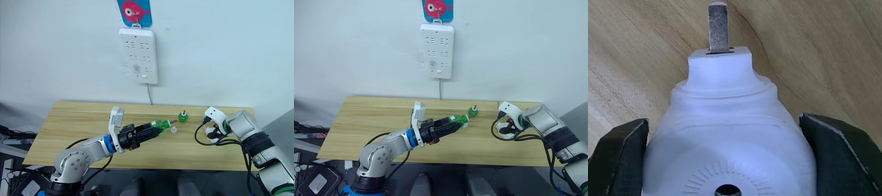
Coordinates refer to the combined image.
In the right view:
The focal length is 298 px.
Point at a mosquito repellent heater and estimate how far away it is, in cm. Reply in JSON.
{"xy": [729, 182], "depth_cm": 8.7}
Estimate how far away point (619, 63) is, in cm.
12.2
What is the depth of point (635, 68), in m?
0.122
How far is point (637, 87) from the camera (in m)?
0.124
